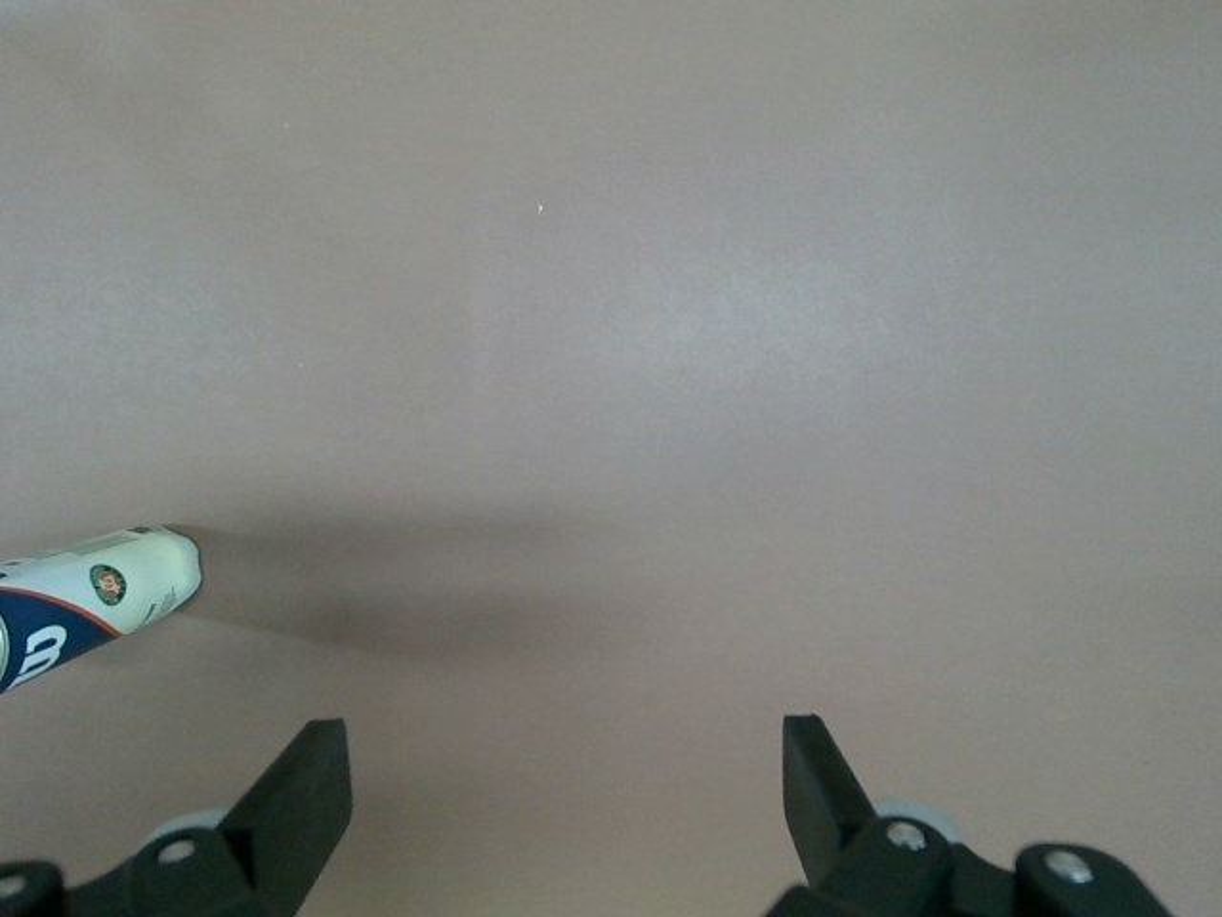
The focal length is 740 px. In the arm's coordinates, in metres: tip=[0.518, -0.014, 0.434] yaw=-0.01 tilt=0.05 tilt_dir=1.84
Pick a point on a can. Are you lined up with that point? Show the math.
Can: at (69, 600)
Where the gripper would land: (604, 501)
Gap right in the image: about -0.308 m
Gap up in the image: about -0.033 m
Image right, in the arm's axes = (cos(yaw), sin(yaw)) = (cos(-0.01), sin(-0.01)) = (1.000, -0.010)
Image up, in the arm's axes = (-sin(yaw), cos(yaw)) = (0.010, 1.000)
Move = gap right * image right + gap up * image up = -0.308 * (1.000, -0.010) + (-0.033) * (0.010, 1.000) = (-0.308, -0.030) m
Goal = tip + move = (0.518, -0.014) + (-0.308, -0.030) = (0.210, -0.044) m
Length of the move = sqrt((-0.308)^2 + (-0.030)^2) = 0.309 m
Lined up (within 0.02 m)? 0.309 >= 0.02, so no
